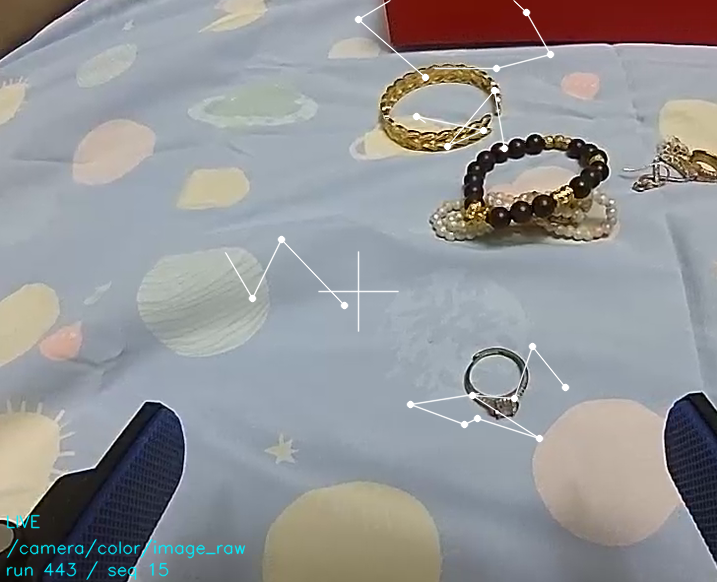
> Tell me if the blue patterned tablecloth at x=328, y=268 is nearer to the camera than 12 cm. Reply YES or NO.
NO
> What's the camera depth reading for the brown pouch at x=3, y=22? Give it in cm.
Around 43.7 cm
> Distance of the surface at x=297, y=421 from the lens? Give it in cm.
Around 19.3 cm
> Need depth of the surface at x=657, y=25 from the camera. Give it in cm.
Around 26.9 cm
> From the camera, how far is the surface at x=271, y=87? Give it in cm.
Around 31.0 cm
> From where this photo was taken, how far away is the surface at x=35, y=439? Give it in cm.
Around 20.2 cm
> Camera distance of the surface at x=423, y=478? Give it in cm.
Around 17.5 cm
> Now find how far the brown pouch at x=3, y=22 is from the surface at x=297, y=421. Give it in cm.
Around 47.3 cm
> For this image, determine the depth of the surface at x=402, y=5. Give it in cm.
Around 28.7 cm
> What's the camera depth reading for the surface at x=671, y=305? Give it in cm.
Around 19.1 cm
